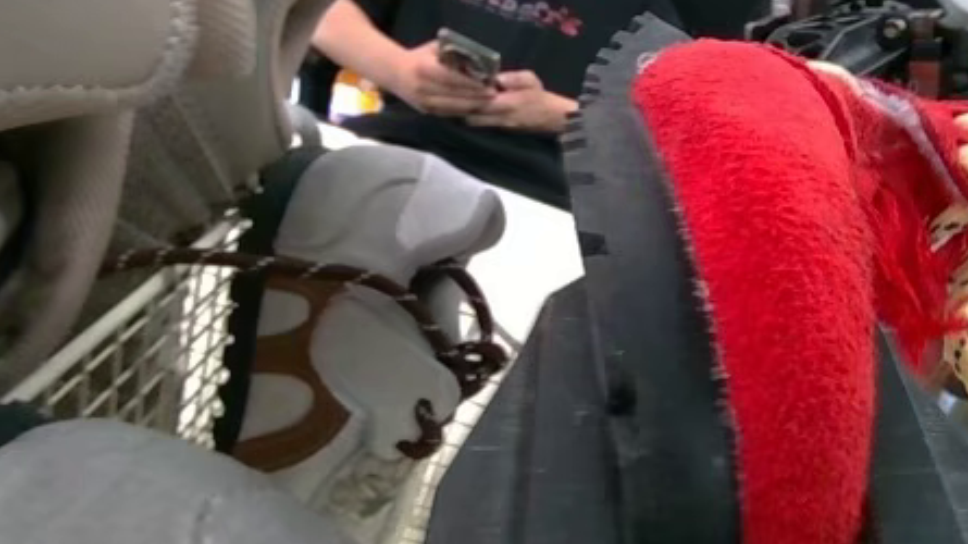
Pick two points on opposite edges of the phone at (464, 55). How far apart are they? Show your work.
Physical span ~ 8.0 cm
Edge pixels: (438, 44), (500, 71)
Apparent span = sqrt((500 - 438)**2 + (71 - 44)**2) = 68 px
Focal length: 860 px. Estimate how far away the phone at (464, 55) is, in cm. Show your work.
Distance from the camera = focal length * physical span / apparent span = 860 * 8.0 / 68 = 101.2 cm
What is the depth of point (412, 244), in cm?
23.0
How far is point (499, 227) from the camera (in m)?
0.25
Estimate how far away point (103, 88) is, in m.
0.11
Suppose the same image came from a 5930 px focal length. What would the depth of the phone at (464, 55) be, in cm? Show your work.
Distance from the camera = focal length * physical span / apparent span = 5930 * 8.0 / 68 = 697.6 cm
